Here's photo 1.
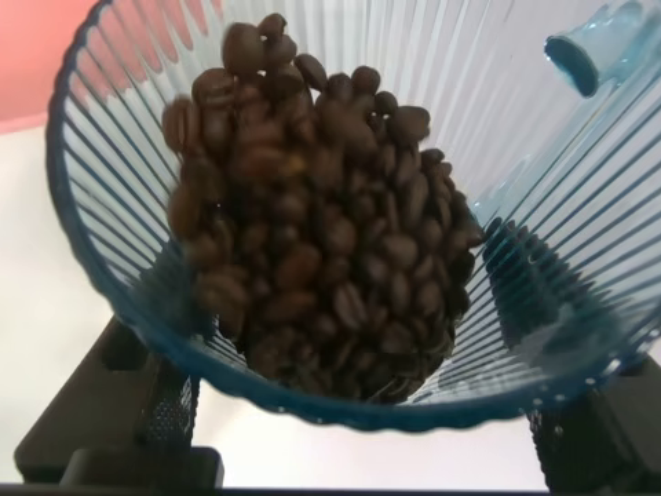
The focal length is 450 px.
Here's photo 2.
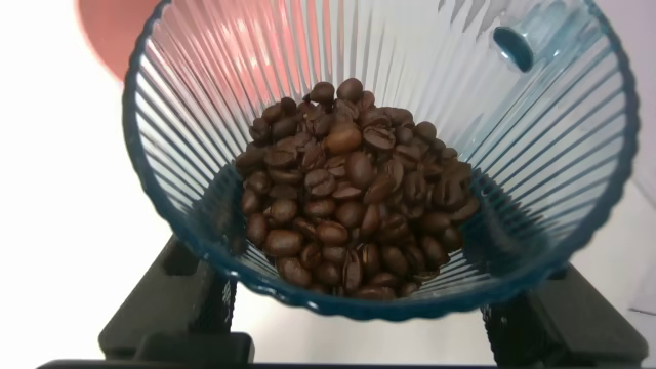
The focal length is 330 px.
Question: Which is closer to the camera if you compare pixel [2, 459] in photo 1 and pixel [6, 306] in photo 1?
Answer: pixel [6, 306] in photo 1

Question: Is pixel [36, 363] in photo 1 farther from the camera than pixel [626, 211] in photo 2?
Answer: no

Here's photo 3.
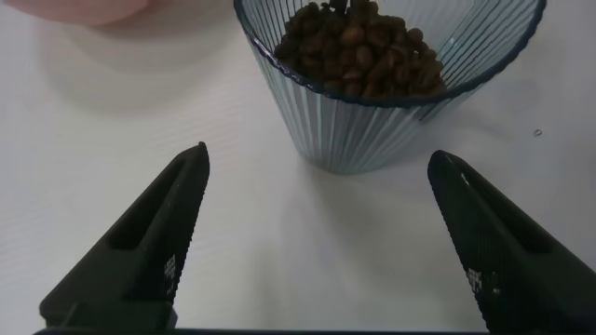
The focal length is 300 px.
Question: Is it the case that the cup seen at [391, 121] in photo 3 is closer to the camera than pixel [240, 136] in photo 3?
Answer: yes

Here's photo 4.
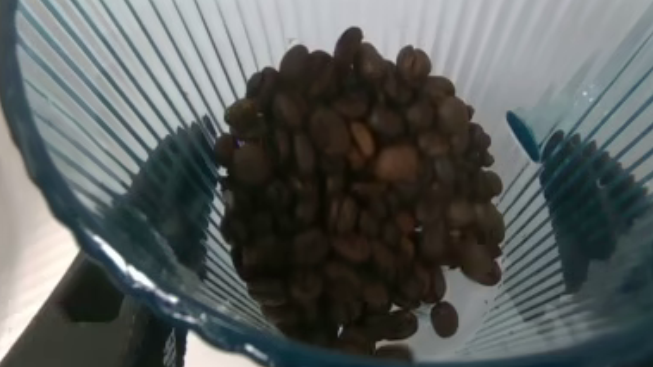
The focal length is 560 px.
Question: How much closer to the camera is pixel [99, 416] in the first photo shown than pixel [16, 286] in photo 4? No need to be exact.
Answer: 0.12m

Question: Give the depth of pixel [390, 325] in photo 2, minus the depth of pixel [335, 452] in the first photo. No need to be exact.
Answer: -0.15m

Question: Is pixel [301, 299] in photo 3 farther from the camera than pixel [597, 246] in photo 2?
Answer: no

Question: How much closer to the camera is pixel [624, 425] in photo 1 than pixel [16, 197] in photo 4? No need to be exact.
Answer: 0.13m

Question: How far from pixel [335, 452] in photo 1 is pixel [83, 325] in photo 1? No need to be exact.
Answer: 0.32m

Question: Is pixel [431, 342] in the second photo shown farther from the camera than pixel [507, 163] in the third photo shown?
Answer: yes

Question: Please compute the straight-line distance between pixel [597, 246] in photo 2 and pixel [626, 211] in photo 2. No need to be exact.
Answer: 0.07m

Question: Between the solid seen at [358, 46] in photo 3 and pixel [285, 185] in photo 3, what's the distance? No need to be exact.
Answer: 0.09m

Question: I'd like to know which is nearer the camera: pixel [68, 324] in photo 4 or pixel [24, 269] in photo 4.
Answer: pixel [68, 324] in photo 4

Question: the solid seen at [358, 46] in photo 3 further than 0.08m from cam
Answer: yes

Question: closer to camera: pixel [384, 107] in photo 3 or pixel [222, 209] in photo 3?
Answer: pixel [384, 107] in photo 3

